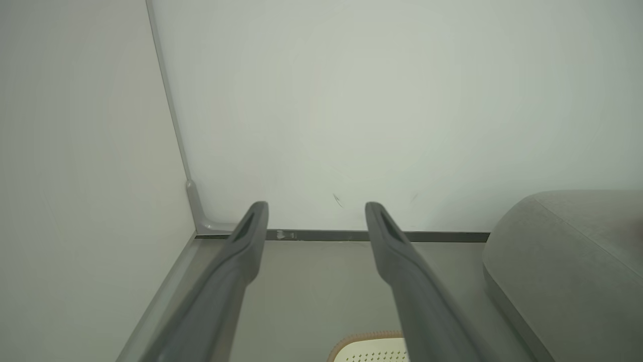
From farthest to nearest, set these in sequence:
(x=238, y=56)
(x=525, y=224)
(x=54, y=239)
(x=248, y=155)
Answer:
(x=248, y=155) > (x=238, y=56) > (x=525, y=224) > (x=54, y=239)

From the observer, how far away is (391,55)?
682 mm

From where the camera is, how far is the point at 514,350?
0.611m

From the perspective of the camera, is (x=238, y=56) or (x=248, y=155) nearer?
(x=238, y=56)

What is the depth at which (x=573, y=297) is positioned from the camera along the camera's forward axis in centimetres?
44.5

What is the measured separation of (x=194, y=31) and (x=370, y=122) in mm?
568

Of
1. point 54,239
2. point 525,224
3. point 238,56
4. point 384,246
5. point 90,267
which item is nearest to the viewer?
point 384,246

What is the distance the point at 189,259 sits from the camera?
88.2 centimetres

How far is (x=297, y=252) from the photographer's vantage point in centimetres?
93.0

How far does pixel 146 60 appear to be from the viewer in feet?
2.097

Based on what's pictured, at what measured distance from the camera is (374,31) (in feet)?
2.150

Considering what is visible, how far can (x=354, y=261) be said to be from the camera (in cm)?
89.0

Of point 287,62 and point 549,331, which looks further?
point 287,62

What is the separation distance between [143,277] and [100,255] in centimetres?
16.3

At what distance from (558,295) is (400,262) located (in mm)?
634

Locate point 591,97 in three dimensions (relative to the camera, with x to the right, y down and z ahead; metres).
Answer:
(0.833, -0.292, 0.709)

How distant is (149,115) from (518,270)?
1036 mm

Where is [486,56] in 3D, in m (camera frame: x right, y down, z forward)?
(0.464, -0.383, 0.674)

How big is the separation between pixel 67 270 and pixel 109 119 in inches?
12.55

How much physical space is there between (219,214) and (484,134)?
3.205 feet

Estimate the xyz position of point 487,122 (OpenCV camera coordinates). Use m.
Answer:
(0.525, -0.221, 0.765)

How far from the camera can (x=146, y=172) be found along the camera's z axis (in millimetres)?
653

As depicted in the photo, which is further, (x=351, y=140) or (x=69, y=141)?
(x=351, y=140)
